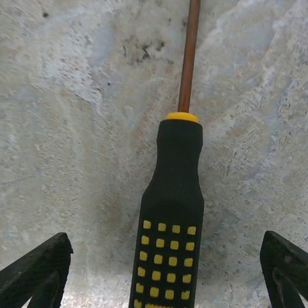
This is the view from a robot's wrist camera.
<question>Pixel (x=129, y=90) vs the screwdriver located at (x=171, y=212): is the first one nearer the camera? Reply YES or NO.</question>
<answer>NO</answer>
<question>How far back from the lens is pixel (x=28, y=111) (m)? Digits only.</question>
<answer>0.123</answer>
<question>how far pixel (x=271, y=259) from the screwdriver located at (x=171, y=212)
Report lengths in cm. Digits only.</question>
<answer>3.8</answer>
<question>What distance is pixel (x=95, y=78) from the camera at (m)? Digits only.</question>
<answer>0.120</answer>
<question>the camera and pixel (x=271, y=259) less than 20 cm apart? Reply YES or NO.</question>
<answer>YES</answer>
